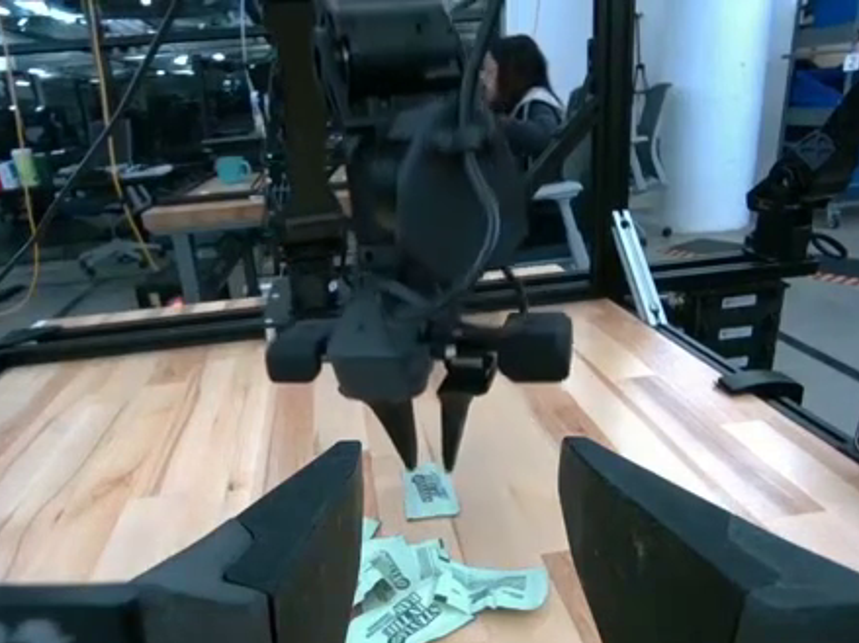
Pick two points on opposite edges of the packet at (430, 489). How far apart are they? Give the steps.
Actual size ≈ 3.3 cm
Edge pixels: (404, 492), (453, 488)
Size in pixels = √((453 − 404)² + (492 − 488)²) = 49 px
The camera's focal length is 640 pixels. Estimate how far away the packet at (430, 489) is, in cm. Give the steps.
Distance from the camera = focal length × actual size ÷ size in pixels = 640 × 3.3 ÷ 49 = 43.1 cm
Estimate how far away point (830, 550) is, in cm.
34.1
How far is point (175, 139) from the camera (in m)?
4.085
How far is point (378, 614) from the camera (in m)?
0.323
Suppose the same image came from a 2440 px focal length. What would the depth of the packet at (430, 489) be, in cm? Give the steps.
Distance from the camera = focal length × actual size ÷ size in pixels = 2440 × 3.3 ÷ 49 = 164.3 cm
